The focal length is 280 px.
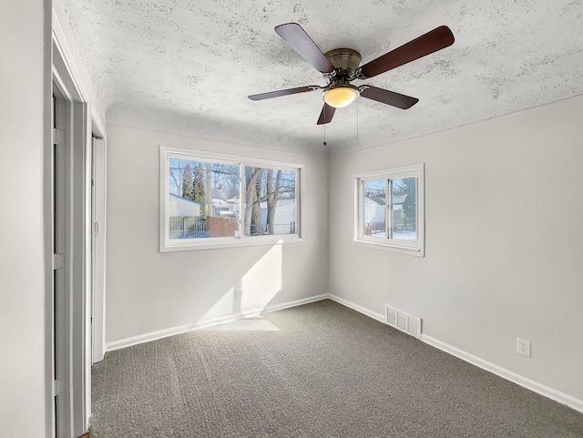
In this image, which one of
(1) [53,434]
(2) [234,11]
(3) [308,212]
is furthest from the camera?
(3) [308,212]

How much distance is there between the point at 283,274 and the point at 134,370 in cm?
207

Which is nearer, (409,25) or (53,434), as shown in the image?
(53,434)

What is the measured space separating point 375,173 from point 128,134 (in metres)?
2.86

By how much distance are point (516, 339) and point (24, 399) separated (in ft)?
10.3

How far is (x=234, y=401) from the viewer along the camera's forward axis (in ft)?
6.92

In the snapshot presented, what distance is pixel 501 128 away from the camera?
248cm

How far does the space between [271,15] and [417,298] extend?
118 inches

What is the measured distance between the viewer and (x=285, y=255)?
404 centimetres

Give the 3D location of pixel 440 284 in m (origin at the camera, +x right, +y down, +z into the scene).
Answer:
(1.56, 0.69, 2.96)

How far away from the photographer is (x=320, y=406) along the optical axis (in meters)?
2.07

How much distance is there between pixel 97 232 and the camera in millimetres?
2600

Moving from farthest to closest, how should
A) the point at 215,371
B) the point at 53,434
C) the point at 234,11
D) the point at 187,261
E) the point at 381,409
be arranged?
the point at 187,261
the point at 215,371
the point at 381,409
the point at 234,11
the point at 53,434

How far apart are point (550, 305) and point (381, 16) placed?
8.01 ft

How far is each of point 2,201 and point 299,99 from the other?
236cm

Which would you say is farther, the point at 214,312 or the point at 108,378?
the point at 214,312

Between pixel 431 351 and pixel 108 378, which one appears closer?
pixel 108 378

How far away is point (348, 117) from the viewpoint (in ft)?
10.0

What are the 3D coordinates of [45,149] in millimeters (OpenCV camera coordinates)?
(-810, -227, 929)

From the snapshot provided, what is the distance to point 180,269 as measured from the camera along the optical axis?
3.20 m

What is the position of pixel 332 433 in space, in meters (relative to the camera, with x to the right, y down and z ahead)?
(0.26, 1.38, 1.82)

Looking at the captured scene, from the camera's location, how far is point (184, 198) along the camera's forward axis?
3.31m

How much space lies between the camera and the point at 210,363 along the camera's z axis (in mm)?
2602
